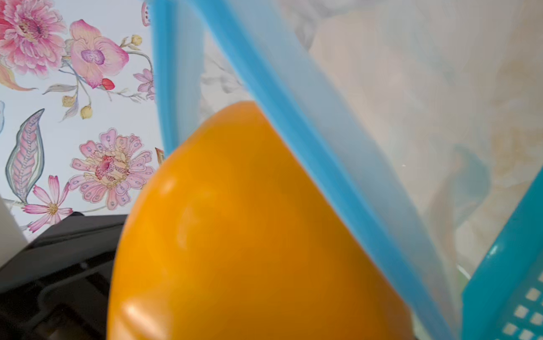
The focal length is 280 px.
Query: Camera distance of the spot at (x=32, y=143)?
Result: I'd estimate 50.0 cm.
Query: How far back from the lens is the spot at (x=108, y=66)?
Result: About 51.8 cm.
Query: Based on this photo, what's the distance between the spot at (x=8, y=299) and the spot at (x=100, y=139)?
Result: ~51.3 cm
